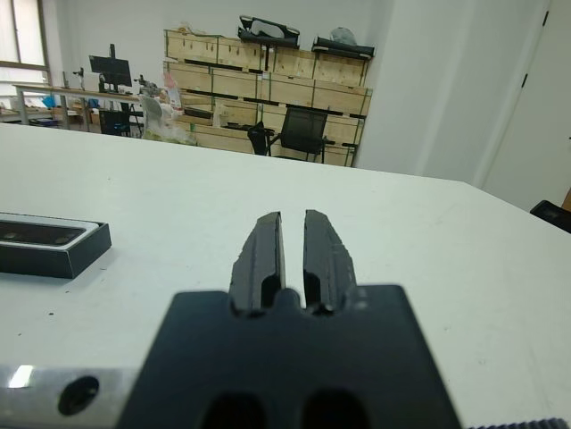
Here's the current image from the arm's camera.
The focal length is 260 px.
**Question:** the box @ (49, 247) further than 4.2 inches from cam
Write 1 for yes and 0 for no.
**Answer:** 1

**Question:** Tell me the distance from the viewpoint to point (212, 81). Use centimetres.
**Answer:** About 280.3 centimetres

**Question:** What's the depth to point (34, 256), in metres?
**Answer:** About 0.171 metres

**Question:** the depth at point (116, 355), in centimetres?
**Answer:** About 13.2 centimetres

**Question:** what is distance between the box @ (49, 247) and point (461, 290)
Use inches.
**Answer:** About 12.6 inches

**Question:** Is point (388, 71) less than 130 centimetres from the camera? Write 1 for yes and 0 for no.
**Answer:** 0

